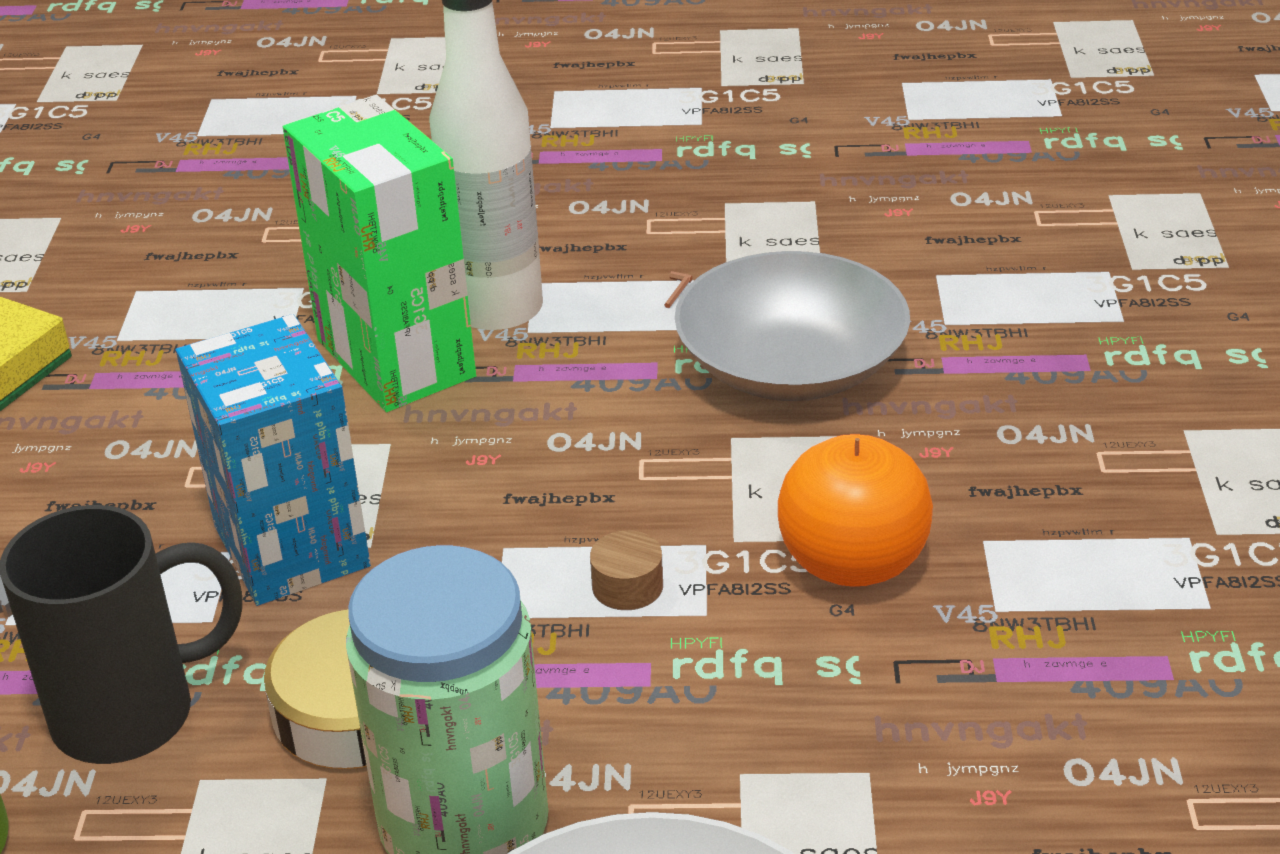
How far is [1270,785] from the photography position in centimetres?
94.9

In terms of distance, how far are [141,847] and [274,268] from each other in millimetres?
500

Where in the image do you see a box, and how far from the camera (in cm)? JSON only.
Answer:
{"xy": [275, 457], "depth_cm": 102.6}

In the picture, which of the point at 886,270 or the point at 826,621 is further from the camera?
the point at 886,270

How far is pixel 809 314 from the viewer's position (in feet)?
4.129

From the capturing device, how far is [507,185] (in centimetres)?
121.3

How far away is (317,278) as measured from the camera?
48.20 inches

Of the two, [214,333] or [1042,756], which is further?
[214,333]

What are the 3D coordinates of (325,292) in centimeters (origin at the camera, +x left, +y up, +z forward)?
(19.2, 8.2, 122.1)

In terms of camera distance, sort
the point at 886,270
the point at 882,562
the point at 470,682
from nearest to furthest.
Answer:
the point at 470,682, the point at 882,562, the point at 886,270

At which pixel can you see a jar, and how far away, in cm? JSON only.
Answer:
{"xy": [447, 703], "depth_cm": 84.3}

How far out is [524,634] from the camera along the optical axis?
0.867 metres

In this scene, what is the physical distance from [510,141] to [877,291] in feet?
0.802

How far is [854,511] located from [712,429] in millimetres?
180

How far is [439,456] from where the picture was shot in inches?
46.14

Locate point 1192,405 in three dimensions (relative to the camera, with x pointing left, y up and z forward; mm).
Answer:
(-328, 13, 1184)

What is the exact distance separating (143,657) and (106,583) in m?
0.063

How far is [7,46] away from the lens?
161.7 centimetres

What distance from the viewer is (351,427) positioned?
1197mm
